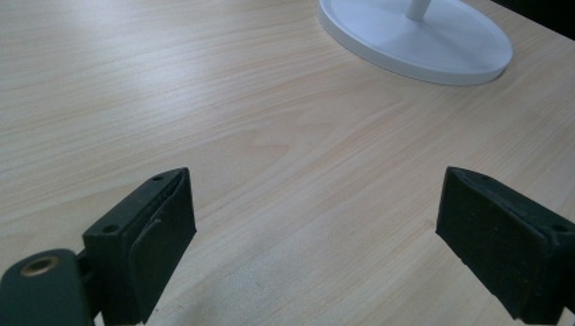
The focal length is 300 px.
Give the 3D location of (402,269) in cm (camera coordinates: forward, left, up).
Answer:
(14.5, -5.7, -5.3)

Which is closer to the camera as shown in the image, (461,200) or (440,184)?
(461,200)

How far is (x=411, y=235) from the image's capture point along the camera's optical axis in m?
0.16

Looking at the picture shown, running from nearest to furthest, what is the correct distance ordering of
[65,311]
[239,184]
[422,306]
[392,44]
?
[65,311], [422,306], [239,184], [392,44]

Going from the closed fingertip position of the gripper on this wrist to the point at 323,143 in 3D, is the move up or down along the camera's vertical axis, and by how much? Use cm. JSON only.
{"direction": "up", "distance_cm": 2.0}

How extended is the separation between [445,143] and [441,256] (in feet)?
0.30

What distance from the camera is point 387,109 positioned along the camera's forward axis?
0.23 m

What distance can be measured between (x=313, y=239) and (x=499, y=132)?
0.599 feet

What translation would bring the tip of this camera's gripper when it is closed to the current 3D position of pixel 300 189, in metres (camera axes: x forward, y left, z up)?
(0.053, 0.003, -0.007)

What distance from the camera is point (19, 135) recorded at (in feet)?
0.53

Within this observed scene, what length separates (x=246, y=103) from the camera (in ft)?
0.67

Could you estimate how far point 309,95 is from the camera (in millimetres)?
221

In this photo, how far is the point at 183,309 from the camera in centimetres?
12.1

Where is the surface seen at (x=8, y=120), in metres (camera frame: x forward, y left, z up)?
(0.168, 0.160, 0.025)

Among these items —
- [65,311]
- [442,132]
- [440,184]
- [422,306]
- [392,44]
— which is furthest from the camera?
[392,44]

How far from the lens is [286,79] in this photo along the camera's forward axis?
22.9 centimetres

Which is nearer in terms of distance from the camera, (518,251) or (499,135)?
(518,251)

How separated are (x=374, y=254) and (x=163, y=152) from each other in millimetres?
128

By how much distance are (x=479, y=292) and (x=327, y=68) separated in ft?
0.61

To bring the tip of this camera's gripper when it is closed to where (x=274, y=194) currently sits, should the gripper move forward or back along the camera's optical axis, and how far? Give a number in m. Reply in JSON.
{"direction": "forward", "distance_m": 0.049}

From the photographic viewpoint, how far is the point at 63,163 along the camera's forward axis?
155 millimetres

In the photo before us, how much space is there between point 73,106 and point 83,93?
13 mm

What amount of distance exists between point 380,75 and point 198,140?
165 millimetres

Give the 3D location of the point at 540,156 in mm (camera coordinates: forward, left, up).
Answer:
(217, -187, 5)

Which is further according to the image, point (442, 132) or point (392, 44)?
point (392, 44)

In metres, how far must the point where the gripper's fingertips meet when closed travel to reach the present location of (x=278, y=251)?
0.05

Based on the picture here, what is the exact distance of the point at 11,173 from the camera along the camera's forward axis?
148 mm
